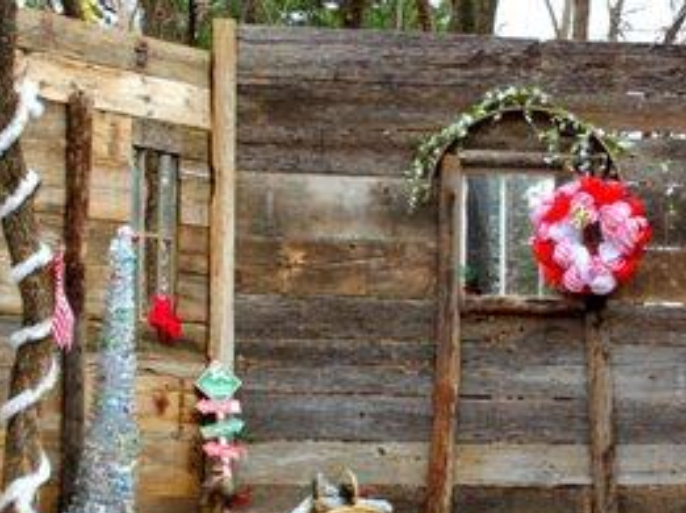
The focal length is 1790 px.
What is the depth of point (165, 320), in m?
8.609
